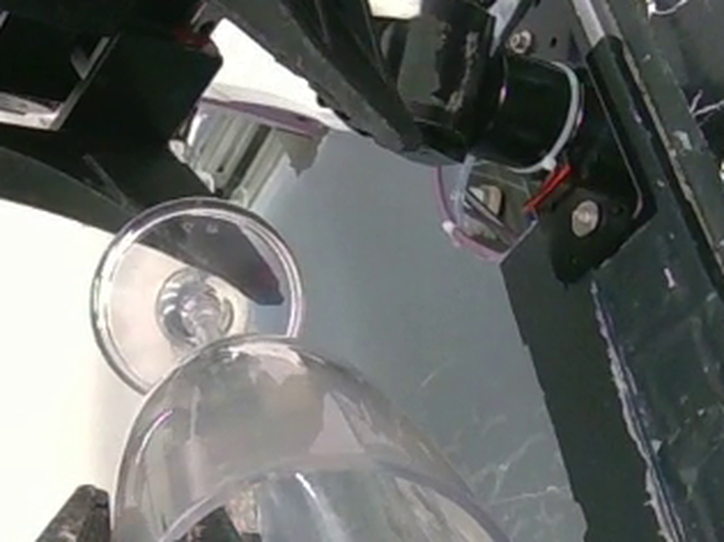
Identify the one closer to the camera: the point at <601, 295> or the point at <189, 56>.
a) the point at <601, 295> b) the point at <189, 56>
b)

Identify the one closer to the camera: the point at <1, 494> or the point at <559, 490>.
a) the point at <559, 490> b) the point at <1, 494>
a)

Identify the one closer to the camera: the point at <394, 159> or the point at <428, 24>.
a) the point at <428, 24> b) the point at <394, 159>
a)

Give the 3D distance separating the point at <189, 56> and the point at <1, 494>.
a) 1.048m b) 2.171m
b)

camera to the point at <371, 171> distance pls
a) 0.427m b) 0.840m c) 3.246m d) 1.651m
b)

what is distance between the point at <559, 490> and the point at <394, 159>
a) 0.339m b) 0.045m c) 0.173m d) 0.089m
a)

